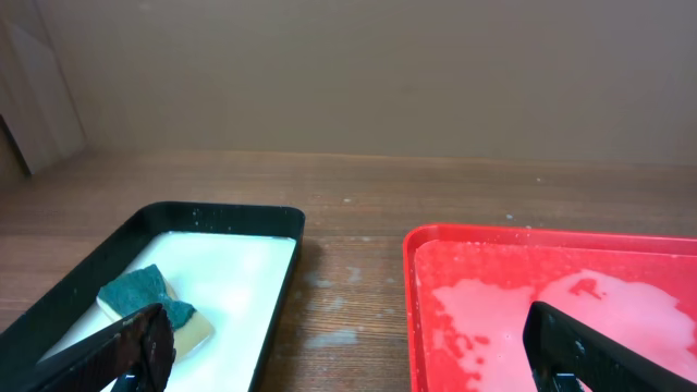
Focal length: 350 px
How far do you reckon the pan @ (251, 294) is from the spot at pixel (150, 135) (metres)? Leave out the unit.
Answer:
0.451
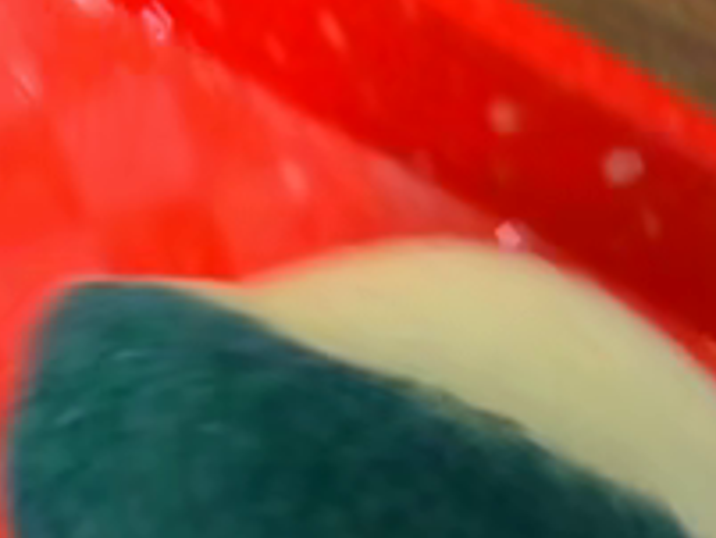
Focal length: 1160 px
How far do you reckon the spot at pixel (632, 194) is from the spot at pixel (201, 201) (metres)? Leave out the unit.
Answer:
0.046
